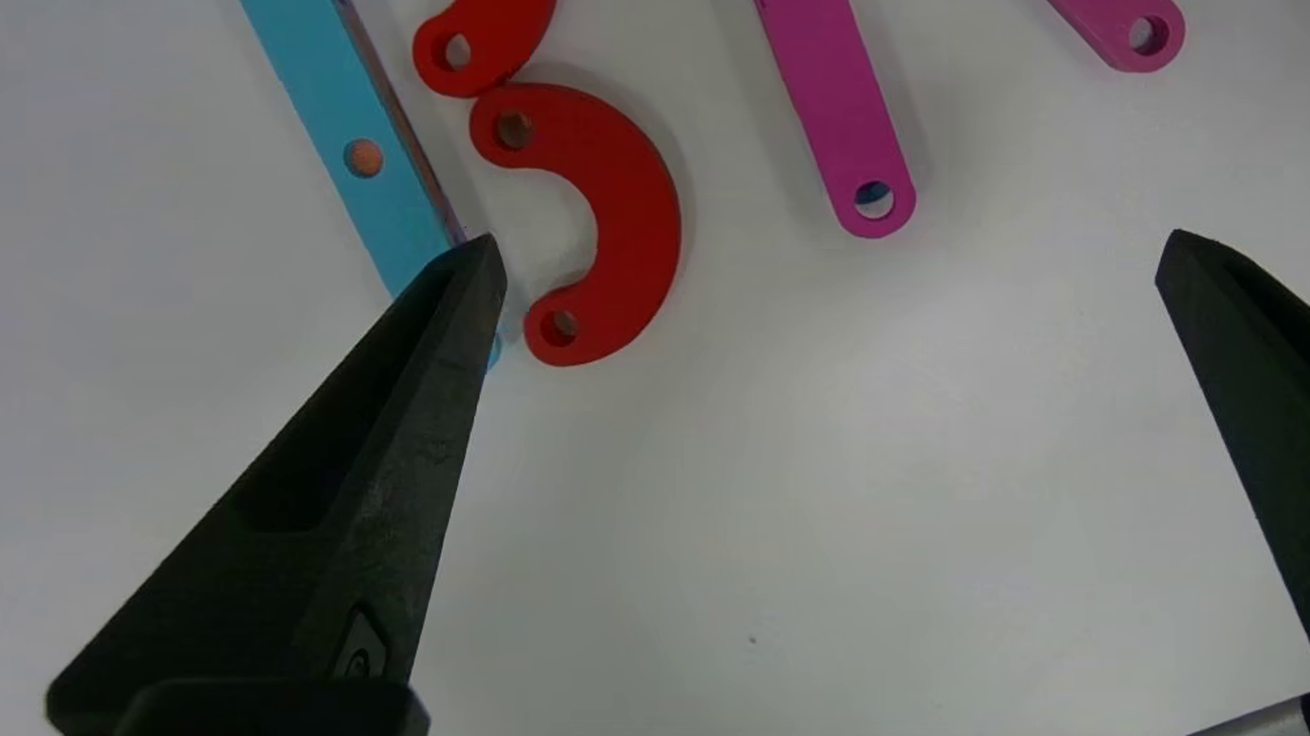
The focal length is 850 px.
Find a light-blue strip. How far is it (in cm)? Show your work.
Location: (337, 106)
Edges: (295, 111), (381, 66)
Apparent size = sqrt((381 - 295)^2 + (111 - 66)^2) = 97 px
Real size ≈ 2.3 cm
Distance = focal length * real size / apparent size = 850 * 2.3 / 97 = 20.2 cm
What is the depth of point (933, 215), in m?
0.214
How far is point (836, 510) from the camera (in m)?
0.235
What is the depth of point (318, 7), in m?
0.192
